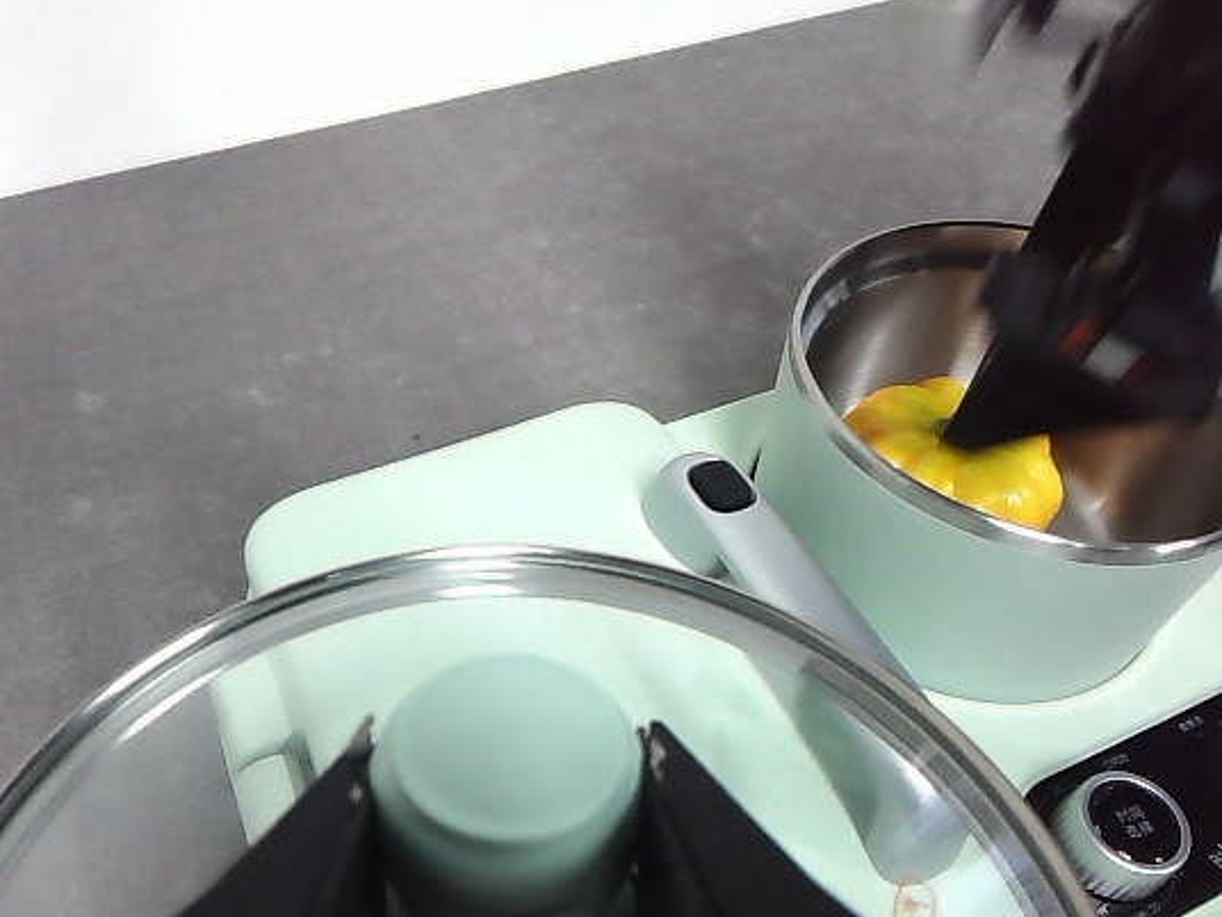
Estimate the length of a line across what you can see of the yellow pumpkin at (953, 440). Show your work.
Actual size ≈ 7.4 cm
Edge pixels: (877, 392), (1060, 507)
Size in pixels = √((1060 - 877)² + (507 - 392)²) = 216 px
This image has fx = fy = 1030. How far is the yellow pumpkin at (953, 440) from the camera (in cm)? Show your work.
Depth = focal length · actual size / size in pixels = 1030 · 7.4 / 216 = 35.3 cm
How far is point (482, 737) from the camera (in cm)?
10.9
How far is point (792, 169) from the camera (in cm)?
67.0
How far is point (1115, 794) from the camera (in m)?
0.315
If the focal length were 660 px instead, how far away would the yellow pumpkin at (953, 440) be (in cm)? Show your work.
Depth = focal length · actual size / size in pixels = 660 · 7.4 / 216 = 22.6 cm
